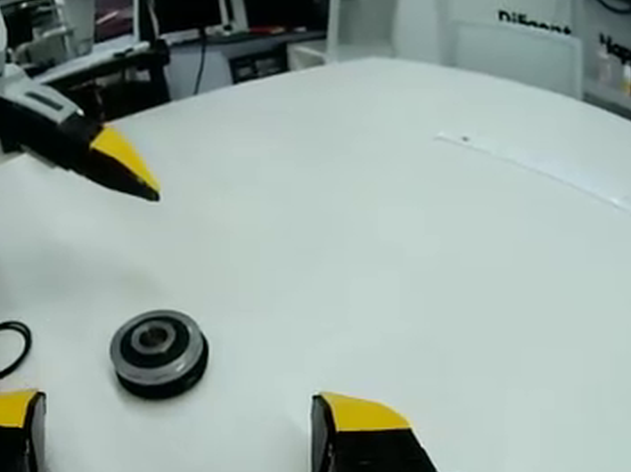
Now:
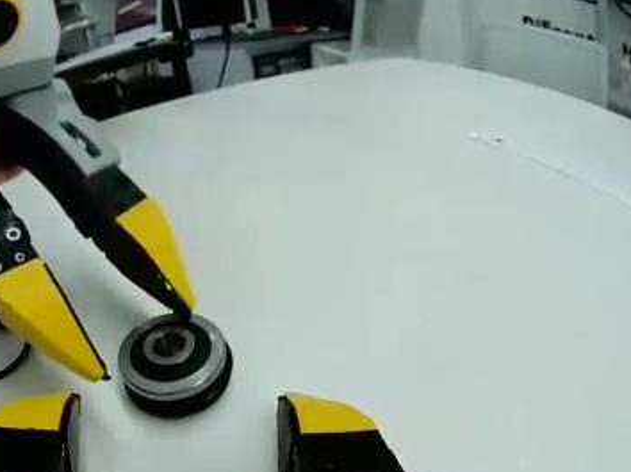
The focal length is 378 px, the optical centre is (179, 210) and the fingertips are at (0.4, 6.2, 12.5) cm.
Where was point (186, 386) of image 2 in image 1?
[168, 372]
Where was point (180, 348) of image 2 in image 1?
[163, 339]
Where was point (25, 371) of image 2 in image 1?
[26, 366]
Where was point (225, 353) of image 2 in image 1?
[201, 342]
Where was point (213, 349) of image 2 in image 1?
[190, 340]
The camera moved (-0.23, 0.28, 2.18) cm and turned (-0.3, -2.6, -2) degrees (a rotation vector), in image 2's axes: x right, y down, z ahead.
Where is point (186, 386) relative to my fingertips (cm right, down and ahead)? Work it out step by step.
In image 1: (168, 372)
Lens distortion: too large to triangulate
Estimated depth ~ 12.2 cm
Right of the camera ~ 0.2 cm
Down from the camera ~ 6.1 cm
From the fingertips = (right, down, depth) - fingertips = (0.2, 6.1, 12.2) - (0.4, 6.2, 12.5) = (-0.2, -0.1, -0.3) cm
Would the fingertips close on that exact spot? yes
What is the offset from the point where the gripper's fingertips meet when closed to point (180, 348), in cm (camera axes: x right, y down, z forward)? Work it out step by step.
In image 1: (163, 339)
Lens distortion: small
Corrected for the turn = (163, 339) rotated by (0.3, 2.6, 2) degrees = (176, 336)
Disparity in y = 336 - 348 = -12 px
Pixels from centre = 336 - 210 = 126 px
Depth = (focal length * move down - pixels from centre * move ahead) / disparity = (378 * 0.28 - 126 * 2.18) / (-12) = (105.84 - 274.68) / (-12) = -168.84 / (-12) = 14.1 cm
Right of the camera ~ 0.0 cm
Down from the camera ~ 5.4 cm
From the fingertips = (right, down, depth) - fingertips = (0.0, 5.4, 14.1) - (0.4, 6.2, 12.5) = (-0.4, -0.8, 1.6) cm
Would the fingertips close on that exact spot? no
